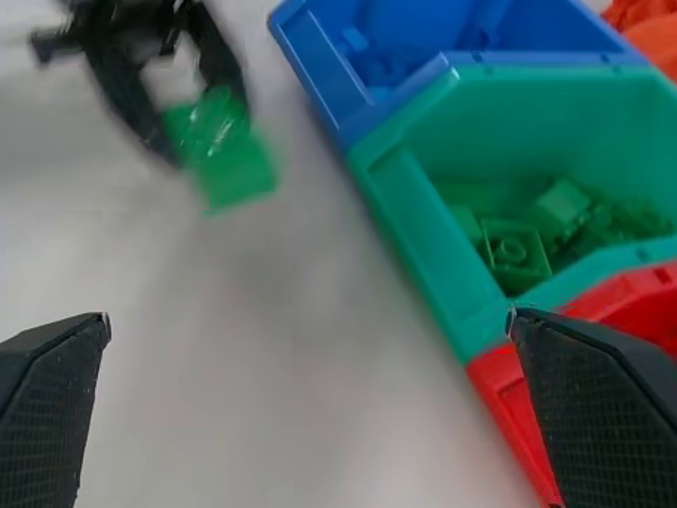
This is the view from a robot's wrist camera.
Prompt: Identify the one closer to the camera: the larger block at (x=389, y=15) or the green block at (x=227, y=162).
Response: The green block.

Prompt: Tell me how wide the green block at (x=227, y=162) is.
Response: 1.4 in.

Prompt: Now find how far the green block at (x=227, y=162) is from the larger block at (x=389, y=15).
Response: 7.1 in.

